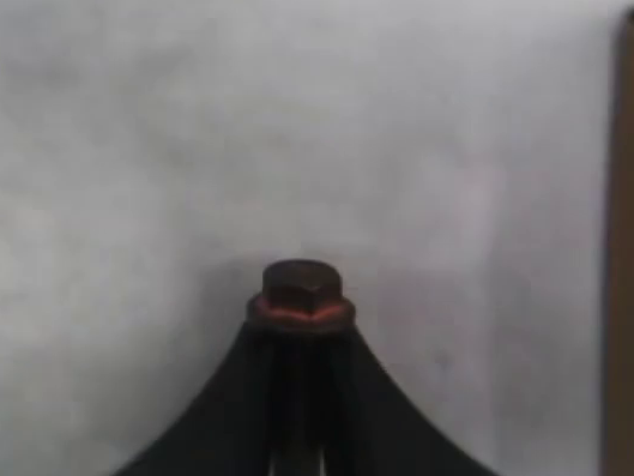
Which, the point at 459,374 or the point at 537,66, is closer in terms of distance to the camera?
the point at 537,66

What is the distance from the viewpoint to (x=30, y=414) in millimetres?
134

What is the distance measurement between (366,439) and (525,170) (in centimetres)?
8.7

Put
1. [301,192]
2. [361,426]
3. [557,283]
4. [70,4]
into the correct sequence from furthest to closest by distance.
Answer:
[557,283]
[301,192]
[70,4]
[361,426]

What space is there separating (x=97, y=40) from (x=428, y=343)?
0.343 ft

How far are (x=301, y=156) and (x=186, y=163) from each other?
24 millimetres

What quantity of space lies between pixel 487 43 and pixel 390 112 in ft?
0.083

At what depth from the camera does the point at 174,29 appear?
0.111 metres

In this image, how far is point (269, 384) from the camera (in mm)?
97

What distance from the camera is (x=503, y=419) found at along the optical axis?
0.169 meters

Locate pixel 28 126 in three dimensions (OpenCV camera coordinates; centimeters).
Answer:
(-5.5, -2.1, 11.1)

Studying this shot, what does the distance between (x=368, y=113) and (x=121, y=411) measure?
89 mm

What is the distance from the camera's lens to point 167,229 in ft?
0.411

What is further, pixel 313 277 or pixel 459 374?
pixel 459 374

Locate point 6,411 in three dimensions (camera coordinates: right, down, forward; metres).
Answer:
(-0.069, 0.038, 0.132)

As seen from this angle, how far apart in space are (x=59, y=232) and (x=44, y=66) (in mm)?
33

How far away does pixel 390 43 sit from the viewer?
0.400 ft

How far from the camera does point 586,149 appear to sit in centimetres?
14.3

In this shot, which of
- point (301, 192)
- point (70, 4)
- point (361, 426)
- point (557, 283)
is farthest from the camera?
point (557, 283)

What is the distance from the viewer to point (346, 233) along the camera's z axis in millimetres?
136

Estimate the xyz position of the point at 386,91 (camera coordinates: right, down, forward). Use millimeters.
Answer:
(15, -31, 126)

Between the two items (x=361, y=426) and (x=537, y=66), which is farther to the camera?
(x=537, y=66)

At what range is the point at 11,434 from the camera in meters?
0.135
